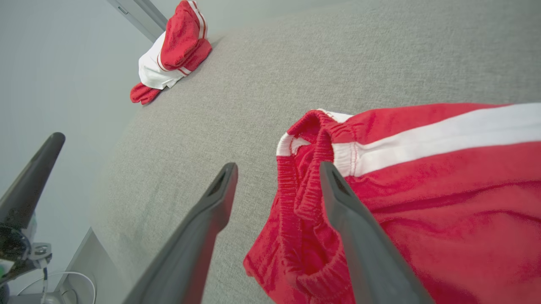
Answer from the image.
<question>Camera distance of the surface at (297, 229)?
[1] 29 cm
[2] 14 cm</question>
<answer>2</answer>
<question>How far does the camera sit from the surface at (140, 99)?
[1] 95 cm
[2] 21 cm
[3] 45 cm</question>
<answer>3</answer>
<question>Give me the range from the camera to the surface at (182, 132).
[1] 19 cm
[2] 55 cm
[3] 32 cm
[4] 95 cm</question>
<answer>3</answer>
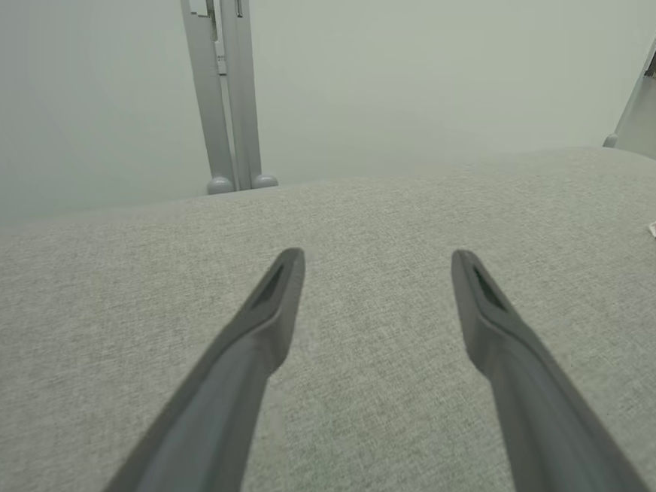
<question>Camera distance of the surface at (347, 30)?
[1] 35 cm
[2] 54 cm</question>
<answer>2</answer>
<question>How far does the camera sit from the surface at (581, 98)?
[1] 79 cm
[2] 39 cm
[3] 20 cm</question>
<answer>1</answer>
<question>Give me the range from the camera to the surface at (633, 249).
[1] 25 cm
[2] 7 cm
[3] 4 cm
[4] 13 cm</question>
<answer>1</answer>
